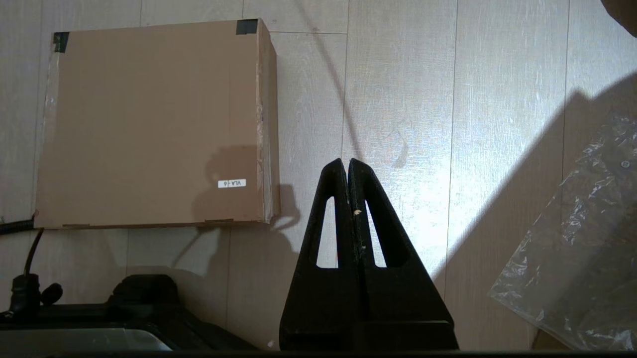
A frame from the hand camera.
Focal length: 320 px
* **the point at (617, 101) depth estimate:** 564 mm
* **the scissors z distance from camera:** scissors not found
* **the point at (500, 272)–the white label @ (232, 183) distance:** 488 mm
